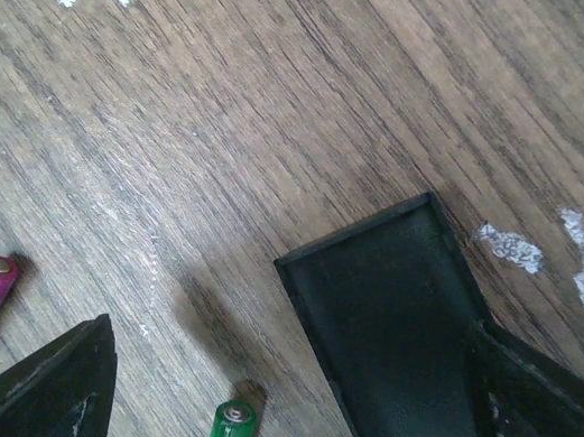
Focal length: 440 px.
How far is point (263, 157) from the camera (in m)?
0.110
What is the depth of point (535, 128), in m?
0.097
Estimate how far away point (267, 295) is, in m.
0.111
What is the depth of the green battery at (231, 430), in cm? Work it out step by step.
Actual size ≈ 1.0 cm
Edges: (212, 426), (253, 435)
Size in the image = √((253 − 212)² + (435 − 426)²) = 42 px
Distance from the camera = focal length × actual size ÷ size in the image = 440 × 1.0 ÷ 42 = 10.5 cm
